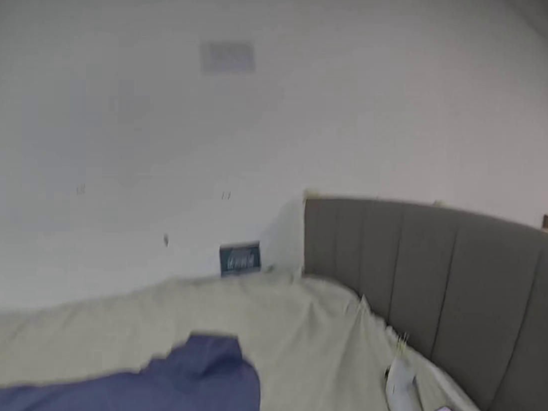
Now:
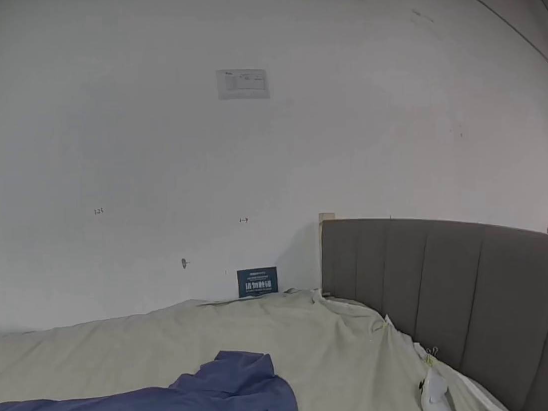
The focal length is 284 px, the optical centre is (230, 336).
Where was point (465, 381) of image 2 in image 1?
[434, 370]
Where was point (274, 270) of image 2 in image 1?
[257, 245]
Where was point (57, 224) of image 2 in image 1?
[39, 206]
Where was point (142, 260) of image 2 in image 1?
[123, 239]
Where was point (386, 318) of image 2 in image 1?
[362, 299]
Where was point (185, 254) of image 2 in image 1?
[166, 232]
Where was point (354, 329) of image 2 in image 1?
[328, 310]
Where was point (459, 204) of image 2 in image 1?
[450, 183]
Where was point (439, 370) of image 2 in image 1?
[407, 357]
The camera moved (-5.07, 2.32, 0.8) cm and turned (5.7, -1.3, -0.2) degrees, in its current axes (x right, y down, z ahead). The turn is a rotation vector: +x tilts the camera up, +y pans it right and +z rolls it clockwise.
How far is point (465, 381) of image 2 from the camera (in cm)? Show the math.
Same point in image 1: (434, 370)
Lens distortion: too large to triangulate
Depth by eye ≈ 38.4 cm
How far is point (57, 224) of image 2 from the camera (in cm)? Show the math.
Same point in image 1: (39, 206)
Lens distortion: too large to triangulate
Depth by eye ≈ 104.1 cm
